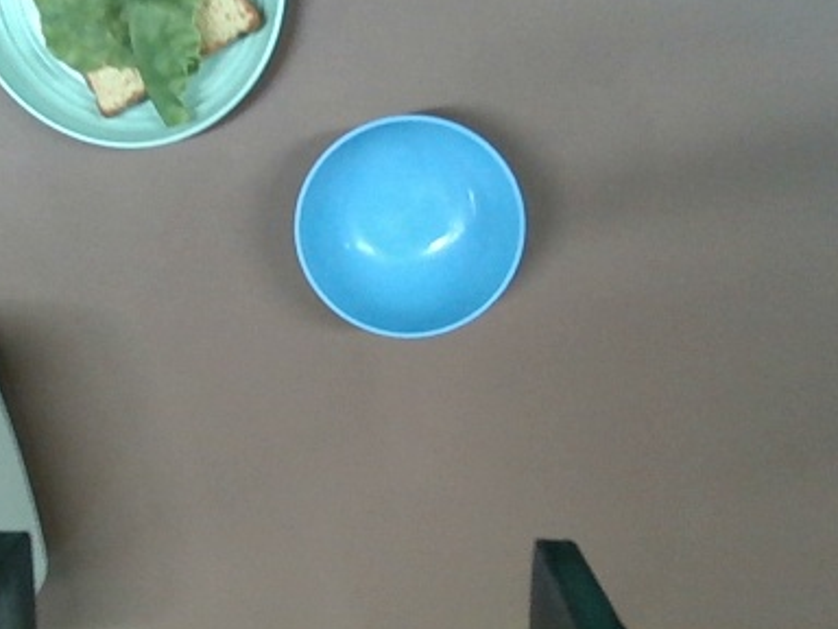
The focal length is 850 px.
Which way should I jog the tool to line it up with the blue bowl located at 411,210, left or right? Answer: right
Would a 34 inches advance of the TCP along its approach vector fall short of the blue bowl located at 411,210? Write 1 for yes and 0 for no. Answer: 0
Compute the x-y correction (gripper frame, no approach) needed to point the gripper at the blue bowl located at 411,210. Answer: right 2.2 inches and up 2.5 inches
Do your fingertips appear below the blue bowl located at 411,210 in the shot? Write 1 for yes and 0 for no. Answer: 1
